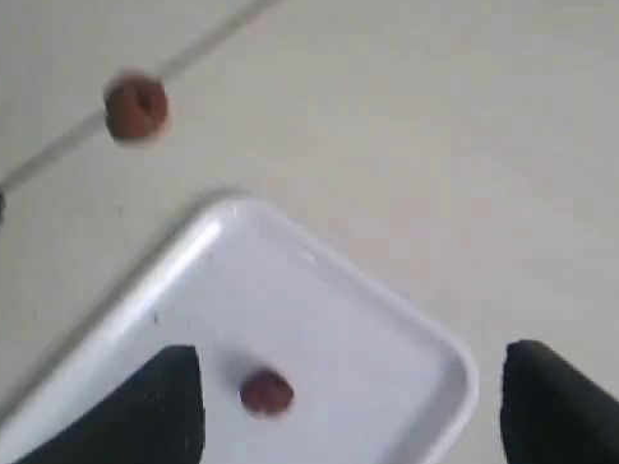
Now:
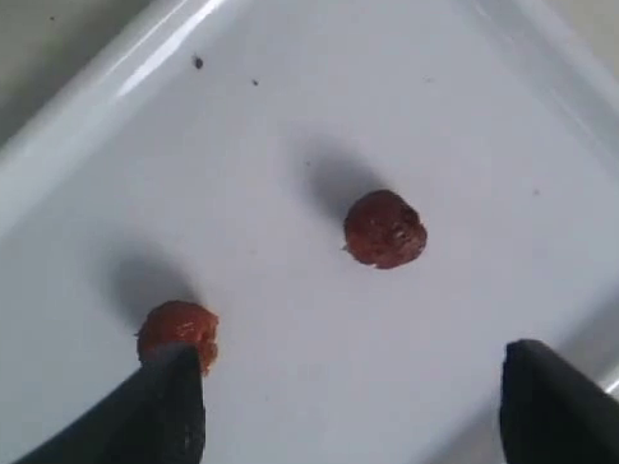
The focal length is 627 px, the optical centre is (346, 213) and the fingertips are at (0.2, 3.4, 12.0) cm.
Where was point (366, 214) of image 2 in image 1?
[253, 387]
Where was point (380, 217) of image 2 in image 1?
[262, 387]
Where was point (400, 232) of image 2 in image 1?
[276, 393]
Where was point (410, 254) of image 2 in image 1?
[284, 404]
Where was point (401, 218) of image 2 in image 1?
[275, 385]
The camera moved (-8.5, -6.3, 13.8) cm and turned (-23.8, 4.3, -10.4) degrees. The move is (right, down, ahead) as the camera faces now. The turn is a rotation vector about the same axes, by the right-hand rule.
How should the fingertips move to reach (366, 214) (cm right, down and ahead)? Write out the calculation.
Same point in image 1: (253, 387)
Lens distortion: small
With the camera's turn undone = (253, 387) rotated by (23.8, -4.3, 10.4) degrees = (200, 100)
Parallax in x = 200 - 366 = -166 px
Pixels from centre = 200 - 346 = -146 px
Depth = (focal length * move right - pixels from centre * move ahead) / parallax = (627 * (-8.5) - (-146) * 13.8) / (-166) = (-5329.5 - (-2014.8)) / (-166) = -3314.7 / (-166) = 20.0 cm
Right of the camera = (x - centre x) * depth / focal length = (366 - 346) * 20.0 / 627 = 0.6 cm
Down from the camera = (y - centre y) * depth / focal length = (214 - 213) * 20.0 / 627 = 0.0 cm
Offset = (right, down, depth) - fingertips = (0.6, 0.0, 20.0) - (0.2, 3.4, 12.0) = (0.4, -3.4, 8.0) cm
Between the fingers? no
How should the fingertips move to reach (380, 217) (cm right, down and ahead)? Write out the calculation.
Same point in image 1: (262, 387)
Lens distortion: small
With the camera's turn undone = (262, 387) rotated by (23.8, -4.3, 10.4) degrees = (209, 101)
Parallax in x = 209 - 380 = -171 px
Pixels from centre = 209 - 346 = -137 px
Depth = (focal length * move right - pixels from centre * move ahead) / parallax = (627 * (-8.5) - (-137) * 13.8) / (-171) = (-5329.5 - (-1890.6)) / (-171) = -3438.9 / (-171) = 20.1 cm
Right of the camera = (x - centre x) * depth / focal length = (380 - 346) * 20.1 / 627 = 1.1 cm
Down from the camera = (y - centre y) * depth / focal length = (217 - 213) * 20.1 / 627 = 0.1 cm
Offset = (right, down, depth) - fingertips = (1.1, 0.1, 20.1) - (0.2, 3.4, 12.0) = (0.9, -3.3, 8.1) cm
Between the fingers? no
